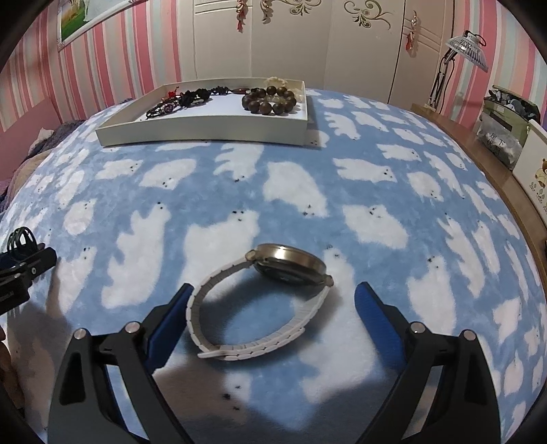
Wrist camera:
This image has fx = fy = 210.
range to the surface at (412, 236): 156 mm
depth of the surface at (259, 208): 168 mm
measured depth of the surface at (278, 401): 81 mm
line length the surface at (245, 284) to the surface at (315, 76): 1186 mm
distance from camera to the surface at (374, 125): 305 mm
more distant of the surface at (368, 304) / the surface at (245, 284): The surface at (245, 284)
